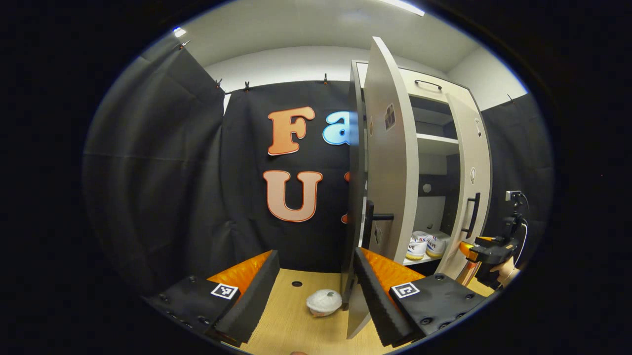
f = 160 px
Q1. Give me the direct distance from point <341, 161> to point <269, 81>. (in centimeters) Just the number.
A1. 82.8

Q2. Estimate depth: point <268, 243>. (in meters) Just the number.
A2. 0.807

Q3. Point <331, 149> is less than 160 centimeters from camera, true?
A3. yes

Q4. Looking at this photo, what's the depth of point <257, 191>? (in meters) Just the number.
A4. 0.814

